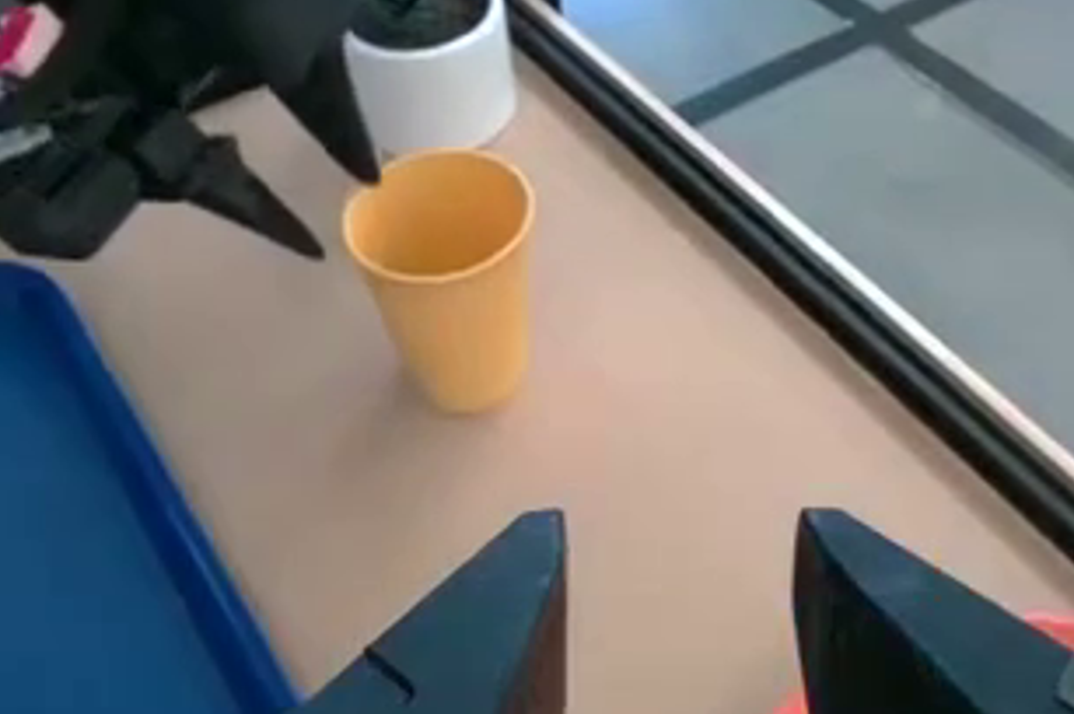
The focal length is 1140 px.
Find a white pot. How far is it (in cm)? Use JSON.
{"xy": [439, 99], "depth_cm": 64.4}
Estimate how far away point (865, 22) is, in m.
2.217
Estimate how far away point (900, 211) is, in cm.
185.1
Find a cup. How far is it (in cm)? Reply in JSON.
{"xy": [439, 222], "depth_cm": 54.6}
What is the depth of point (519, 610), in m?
0.081
